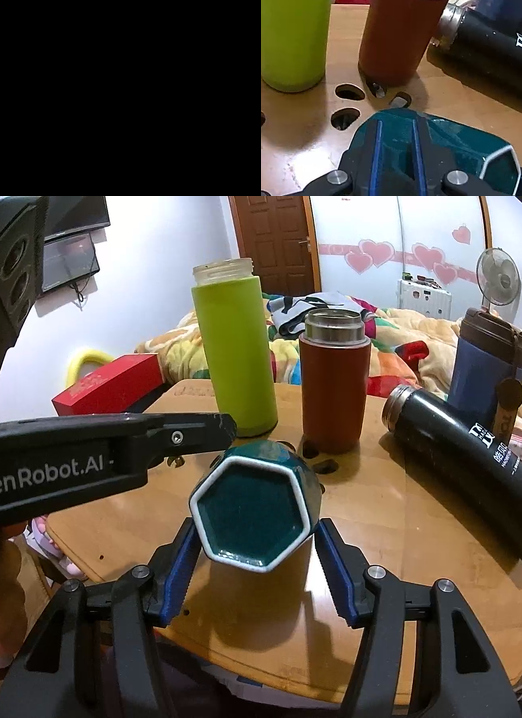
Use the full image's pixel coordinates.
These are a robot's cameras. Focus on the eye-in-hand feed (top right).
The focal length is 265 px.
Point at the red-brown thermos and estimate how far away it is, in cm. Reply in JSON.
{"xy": [403, 14], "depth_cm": 19.6}
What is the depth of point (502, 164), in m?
0.125
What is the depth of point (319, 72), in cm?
22.7
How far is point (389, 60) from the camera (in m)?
0.232
